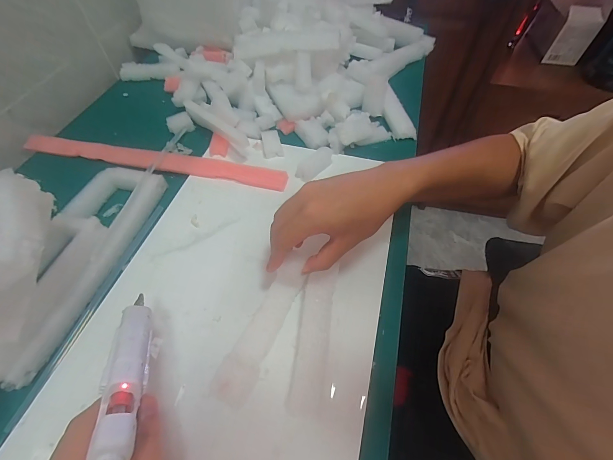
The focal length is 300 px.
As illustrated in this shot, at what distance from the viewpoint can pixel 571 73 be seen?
90.4 centimetres

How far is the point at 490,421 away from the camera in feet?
1.206

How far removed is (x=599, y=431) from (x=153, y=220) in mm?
488

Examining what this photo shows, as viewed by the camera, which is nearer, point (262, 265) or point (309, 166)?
point (262, 265)

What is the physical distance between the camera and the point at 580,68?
0.890m

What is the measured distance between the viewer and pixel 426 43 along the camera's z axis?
63.8 centimetres

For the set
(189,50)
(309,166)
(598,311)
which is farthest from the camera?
(189,50)

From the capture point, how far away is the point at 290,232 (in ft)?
0.903

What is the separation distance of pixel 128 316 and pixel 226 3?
0.576 meters

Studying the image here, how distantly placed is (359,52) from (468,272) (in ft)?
1.528

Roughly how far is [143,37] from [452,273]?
0.788 m

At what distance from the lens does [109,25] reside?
2.053ft

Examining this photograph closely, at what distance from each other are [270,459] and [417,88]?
2.227 feet

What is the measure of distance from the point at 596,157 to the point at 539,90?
881mm

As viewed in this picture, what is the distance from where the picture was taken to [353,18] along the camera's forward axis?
0.583m

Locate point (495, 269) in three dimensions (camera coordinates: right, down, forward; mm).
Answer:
(313, 65, 502)

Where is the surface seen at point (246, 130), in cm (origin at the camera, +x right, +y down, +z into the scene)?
(-9.7, -16.1, 49.0)

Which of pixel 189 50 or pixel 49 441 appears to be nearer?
pixel 49 441

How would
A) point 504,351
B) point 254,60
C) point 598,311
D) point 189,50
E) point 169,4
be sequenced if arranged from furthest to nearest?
point 189,50, point 169,4, point 254,60, point 504,351, point 598,311

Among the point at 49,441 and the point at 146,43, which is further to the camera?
the point at 146,43

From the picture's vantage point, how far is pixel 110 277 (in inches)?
14.28

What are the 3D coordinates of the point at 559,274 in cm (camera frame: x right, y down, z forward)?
(22.3, 3.9, 26.7)

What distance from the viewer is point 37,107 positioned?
0.524 meters
